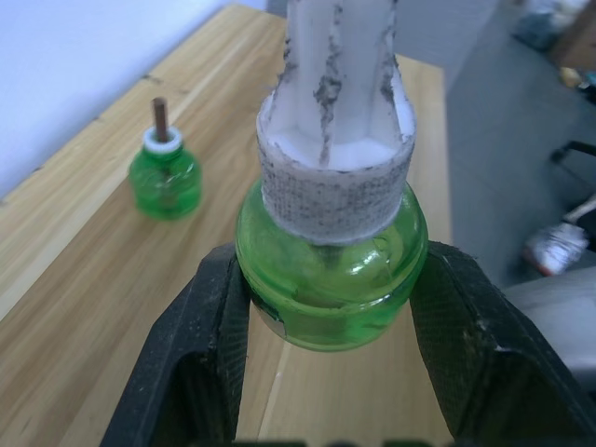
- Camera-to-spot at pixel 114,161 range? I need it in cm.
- 27.1 cm
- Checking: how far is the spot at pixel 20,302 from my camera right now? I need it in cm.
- 19.3 cm
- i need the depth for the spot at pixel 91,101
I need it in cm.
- 30.0 cm
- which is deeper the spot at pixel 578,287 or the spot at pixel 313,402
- the spot at pixel 578,287
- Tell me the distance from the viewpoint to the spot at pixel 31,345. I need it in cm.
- 18.1 cm
